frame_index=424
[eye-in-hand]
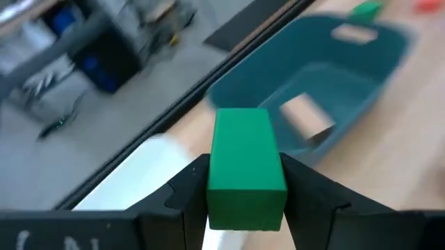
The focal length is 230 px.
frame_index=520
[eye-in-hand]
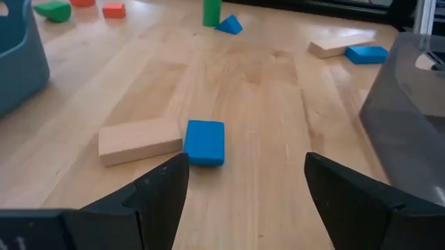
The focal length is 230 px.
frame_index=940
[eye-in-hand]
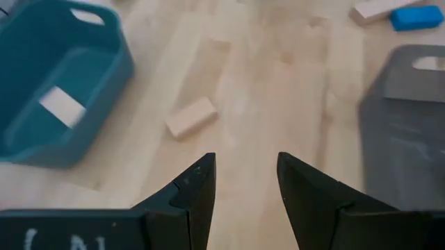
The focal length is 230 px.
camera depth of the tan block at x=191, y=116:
10.8 inches.
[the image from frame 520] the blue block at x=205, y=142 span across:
1.2 inches.
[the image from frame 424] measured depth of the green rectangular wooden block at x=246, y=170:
3.4 inches.
